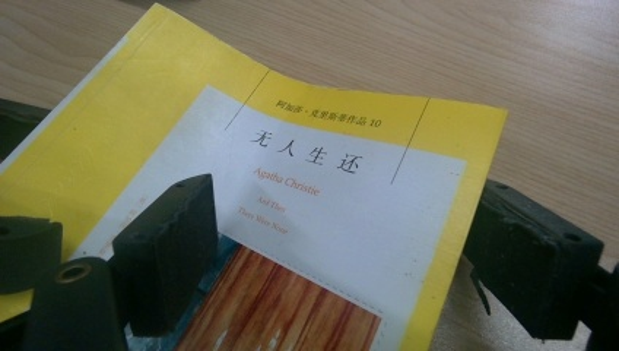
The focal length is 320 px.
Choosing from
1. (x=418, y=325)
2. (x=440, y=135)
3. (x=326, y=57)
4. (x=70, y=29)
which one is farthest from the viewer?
(x=70, y=29)

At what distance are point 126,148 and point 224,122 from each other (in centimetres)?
4.2

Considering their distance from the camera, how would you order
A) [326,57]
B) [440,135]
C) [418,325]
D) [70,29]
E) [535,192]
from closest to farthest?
[418,325] → [440,135] → [535,192] → [326,57] → [70,29]

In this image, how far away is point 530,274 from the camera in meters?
0.064

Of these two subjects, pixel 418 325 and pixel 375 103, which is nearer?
pixel 418 325

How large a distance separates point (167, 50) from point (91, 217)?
0.072 m

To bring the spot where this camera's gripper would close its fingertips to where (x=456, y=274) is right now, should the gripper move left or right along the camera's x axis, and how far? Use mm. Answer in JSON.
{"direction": "right", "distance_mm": 40}

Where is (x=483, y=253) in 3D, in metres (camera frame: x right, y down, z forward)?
(0.043, 0.019, 0.078)

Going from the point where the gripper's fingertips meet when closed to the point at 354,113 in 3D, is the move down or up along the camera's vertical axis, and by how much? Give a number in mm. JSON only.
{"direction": "up", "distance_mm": 27}

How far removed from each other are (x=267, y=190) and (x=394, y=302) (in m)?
0.044

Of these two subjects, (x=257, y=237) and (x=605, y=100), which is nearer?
(x=257, y=237)

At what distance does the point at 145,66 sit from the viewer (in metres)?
0.128

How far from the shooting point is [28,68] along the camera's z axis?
195 mm

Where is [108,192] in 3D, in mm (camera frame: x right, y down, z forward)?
(-72, 6, 114)

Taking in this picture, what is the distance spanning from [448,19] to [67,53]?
0.738 feet

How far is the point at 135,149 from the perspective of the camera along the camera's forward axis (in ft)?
0.380

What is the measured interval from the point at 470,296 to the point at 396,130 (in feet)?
0.191

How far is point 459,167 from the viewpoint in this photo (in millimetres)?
80

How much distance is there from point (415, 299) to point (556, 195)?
80mm

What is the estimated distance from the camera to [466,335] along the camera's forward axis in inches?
3.78

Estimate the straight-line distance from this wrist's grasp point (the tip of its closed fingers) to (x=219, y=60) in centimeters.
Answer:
6.9

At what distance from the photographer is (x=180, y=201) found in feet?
0.231

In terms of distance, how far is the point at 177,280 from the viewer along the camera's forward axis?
2.51 inches

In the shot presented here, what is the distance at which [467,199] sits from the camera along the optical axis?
75 millimetres

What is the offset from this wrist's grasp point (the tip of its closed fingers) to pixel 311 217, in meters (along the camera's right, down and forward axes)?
(-0.008, 0.006, -0.020)

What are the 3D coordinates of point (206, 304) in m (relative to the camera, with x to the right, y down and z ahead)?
(-0.025, 0.031, 0.076)

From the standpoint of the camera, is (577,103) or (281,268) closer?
(281,268)
